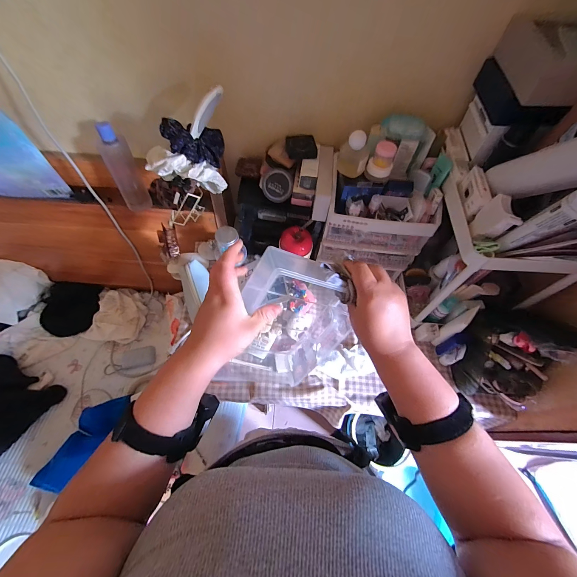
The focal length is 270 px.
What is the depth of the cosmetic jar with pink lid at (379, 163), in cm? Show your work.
Endpoints: (389, 140), (374, 181)
Real size: about 8.6 cm
Size in the image = sqrt((389 - 374)^2 + (181 - 140)^2) = 44 px
Distance = focal length * real size / size in the image = 270 * 8.6 / 44 = 52.8 cm
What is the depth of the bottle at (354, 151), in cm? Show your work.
Endpoints: (361, 129), (346, 177)
Real size: about 9.7 cm
Size in the image = sqrt((361 - 346)^2 + (177 - 129)^2) = 50 px
Distance = focal length * real size / size in the image = 270 * 9.7 / 50 = 52.4 cm
